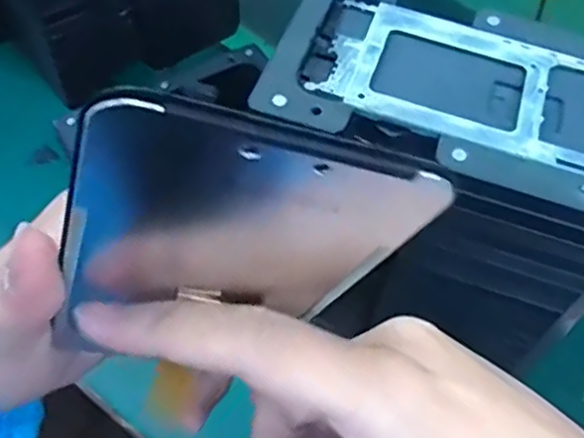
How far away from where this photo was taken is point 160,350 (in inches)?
7.10

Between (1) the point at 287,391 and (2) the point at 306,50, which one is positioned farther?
(2) the point at 306,50

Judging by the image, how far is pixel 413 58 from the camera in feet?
1.050

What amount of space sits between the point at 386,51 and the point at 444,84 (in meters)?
0.033

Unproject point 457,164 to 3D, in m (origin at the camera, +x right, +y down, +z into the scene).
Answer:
(0.071, -0.023, 0.281)

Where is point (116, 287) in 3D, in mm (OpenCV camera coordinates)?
(-49, 19, 192)

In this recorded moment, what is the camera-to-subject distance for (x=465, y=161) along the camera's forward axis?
282 millimetres

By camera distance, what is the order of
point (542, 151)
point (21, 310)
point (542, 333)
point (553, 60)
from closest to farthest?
1. point (21, 310)
2. point (542, 151)
3. point (553, 60)
4. point (542, 333)

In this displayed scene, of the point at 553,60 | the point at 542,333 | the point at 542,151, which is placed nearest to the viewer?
the point at 542,151

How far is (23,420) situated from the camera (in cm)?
32.1

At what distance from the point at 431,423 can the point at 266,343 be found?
0.163ft

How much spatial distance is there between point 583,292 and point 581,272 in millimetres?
17

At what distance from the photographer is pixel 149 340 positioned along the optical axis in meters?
0.181

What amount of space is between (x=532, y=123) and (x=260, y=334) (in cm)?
18.3

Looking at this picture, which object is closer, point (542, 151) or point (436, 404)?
point (436, 404)

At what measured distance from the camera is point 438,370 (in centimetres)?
18.9

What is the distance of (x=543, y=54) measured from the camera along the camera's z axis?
322mm

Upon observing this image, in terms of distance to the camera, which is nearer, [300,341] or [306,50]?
[300,341]

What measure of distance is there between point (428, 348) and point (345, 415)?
0.035m

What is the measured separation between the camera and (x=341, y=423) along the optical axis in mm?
179

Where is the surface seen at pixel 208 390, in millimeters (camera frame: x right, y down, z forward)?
(-31, 65, 259)

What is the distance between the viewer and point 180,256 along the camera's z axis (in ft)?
0.625
